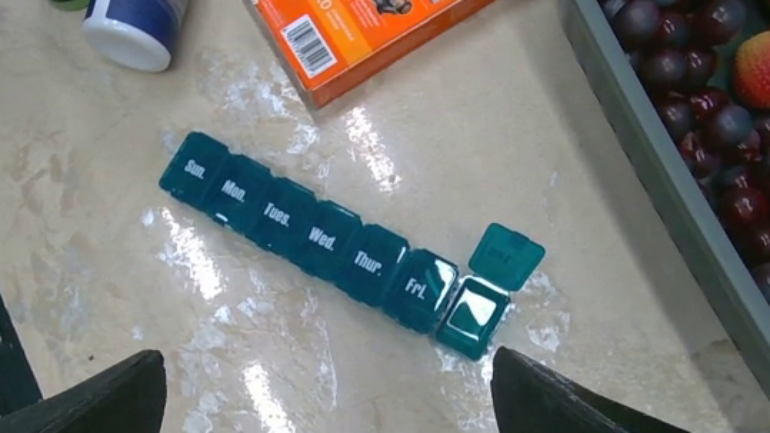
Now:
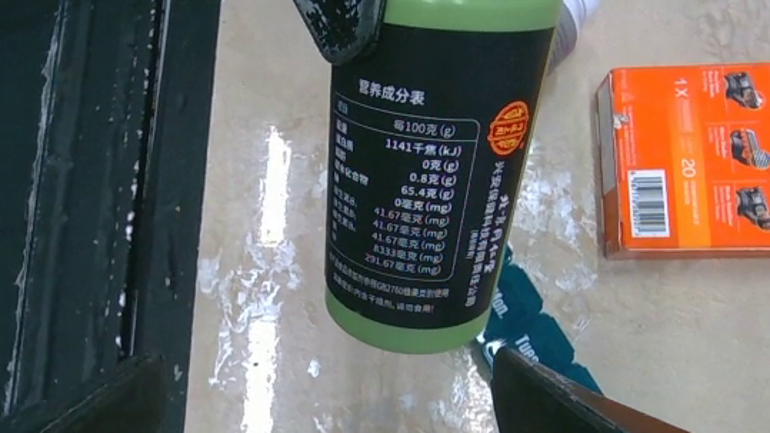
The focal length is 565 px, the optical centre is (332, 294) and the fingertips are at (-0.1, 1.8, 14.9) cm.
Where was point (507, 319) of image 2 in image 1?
[248, 199]
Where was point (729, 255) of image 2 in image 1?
[401, 50]
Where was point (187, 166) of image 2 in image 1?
out of view
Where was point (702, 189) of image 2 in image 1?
[342, 11]
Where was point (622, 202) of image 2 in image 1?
[288, 57]
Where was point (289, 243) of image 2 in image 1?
[68, 247]
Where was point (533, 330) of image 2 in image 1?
[274, 195]
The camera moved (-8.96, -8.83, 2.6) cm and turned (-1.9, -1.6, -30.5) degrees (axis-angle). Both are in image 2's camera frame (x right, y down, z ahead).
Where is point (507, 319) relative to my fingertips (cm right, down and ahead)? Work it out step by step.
Same point in image 1: (248, 199)
Lens distortion: small
Without the rotation = (248, 199) rotated by (1.9, 1.6, 30.5) degrees = (328, 155)
Disparity in x = 328 − 507 = -179 px
Pixels from centre = 328 − 332 = -4 px
Depth = (focal length × move right − pixels from centre × move ahead) / disparity = (565 × (-8.96) − (-4) × 2.6) / (-179) = (-5062.4 − (-10.4)) / (-179) = -5052 / (-179) = 28.2 cm
Right of the camera = (x − centre x) × depth / focal length = (507 − 332) × 28.2 / 565 = 8.7 cm
Down from the camera = (y − centre y) × depth / focal length = (319 − 294) × 28.2 / 565 = 1.2 cm
Offset = (right, down, depth) − fingertips = (8.7, 1.2, 28.2) − (-0.1, 1.8, 14.9) = (8.8, -0.6, 13.3) cm
Between the fingers? no
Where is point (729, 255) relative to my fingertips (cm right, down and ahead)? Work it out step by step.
Same point in image 1: (401, 50)
Lens distortion: small
Without the rotation = (401, 50) rotated by (1.9, 1.6, 30.5) degrees = (539, 101)
Disparity in x = 539 − 729 = -190 px
Pixels from centre = 539 − 332 = 207 px
Depth = (focal length × move right − pixels from centre × move ahead) / disparity = (565 × (-8.96) − 207 × 2.6) / (-190) = (-5062.4 − 538.2) / (-190) = -5600.6 / (-190) = 29.5 cm
Right of the camera ≈ 21.1 cm
Down from the camera ≈ -2.1 cm
Offset = (right, down, depth) − fingertips = (21.1, -2.1, 29.5) − (-0.1, 1.8, 14.9) = (21.2, -3.9, 14.6) cm
Between the fingers? no
